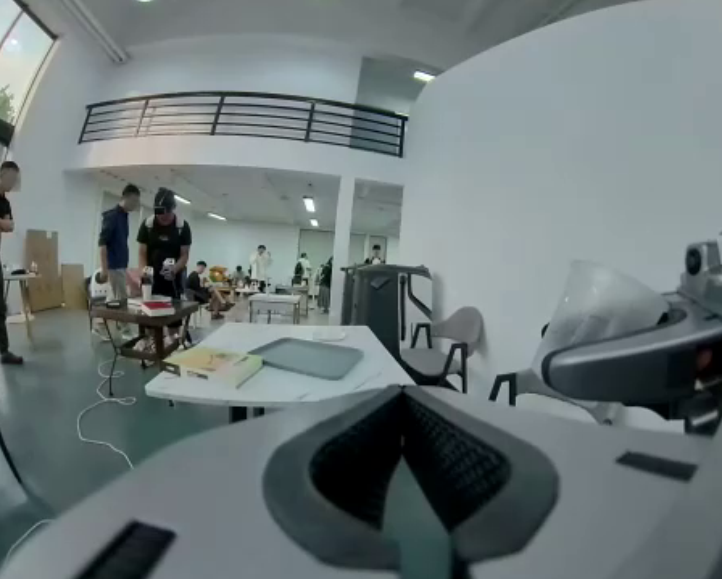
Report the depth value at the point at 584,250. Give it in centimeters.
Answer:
The camera is 88.0 centimeters from the point at 584,250.
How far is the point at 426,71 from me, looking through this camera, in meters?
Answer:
Close to 3.467 meters.
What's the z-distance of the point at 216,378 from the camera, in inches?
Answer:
Around 22.4 inches.
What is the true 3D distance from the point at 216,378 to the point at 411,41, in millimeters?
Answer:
About 5168 millimeters apart.
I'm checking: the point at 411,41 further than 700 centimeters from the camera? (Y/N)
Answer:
N.
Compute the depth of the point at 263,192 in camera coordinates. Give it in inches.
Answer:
Its depth is about 185.2 inches.
